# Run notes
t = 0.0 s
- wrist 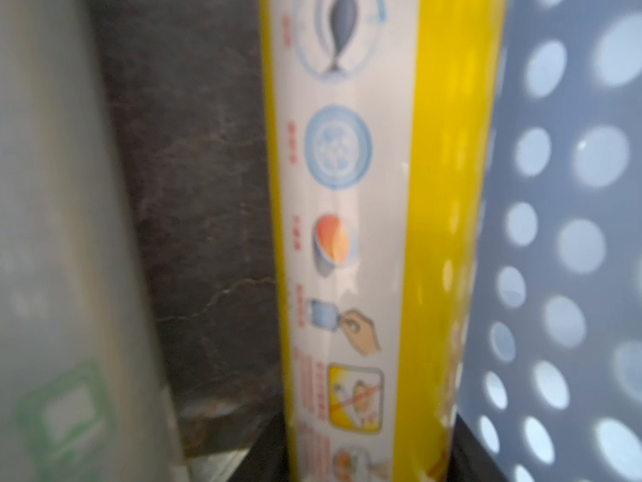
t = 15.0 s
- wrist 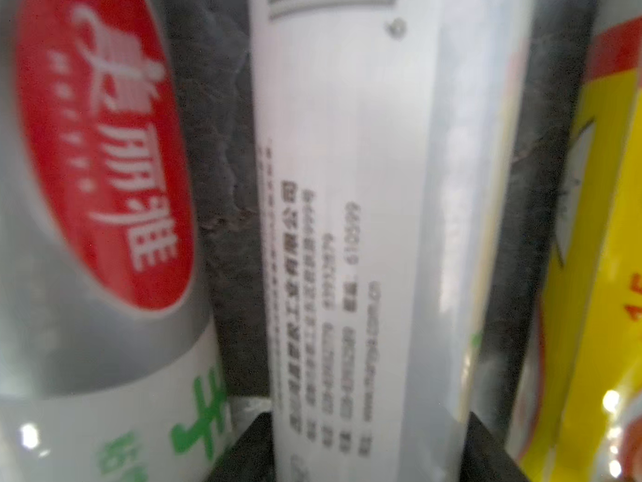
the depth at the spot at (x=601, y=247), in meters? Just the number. 0.060
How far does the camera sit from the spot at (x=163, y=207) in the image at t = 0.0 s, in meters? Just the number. 0.075
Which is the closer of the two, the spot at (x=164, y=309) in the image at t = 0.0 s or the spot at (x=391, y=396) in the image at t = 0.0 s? spot at (x=391, y=396) in the image at t = 0.0 s
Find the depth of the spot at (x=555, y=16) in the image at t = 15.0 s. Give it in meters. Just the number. 0.079
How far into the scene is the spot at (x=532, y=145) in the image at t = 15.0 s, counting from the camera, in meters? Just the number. 0.088
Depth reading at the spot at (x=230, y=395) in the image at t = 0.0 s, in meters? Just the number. 0.091
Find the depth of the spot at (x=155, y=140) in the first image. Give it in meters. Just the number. 0.071
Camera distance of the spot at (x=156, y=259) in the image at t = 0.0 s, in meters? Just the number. 0.077
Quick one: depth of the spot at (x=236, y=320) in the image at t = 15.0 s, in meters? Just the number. 0.102
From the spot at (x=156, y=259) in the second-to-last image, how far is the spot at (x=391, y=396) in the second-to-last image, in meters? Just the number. 0.060
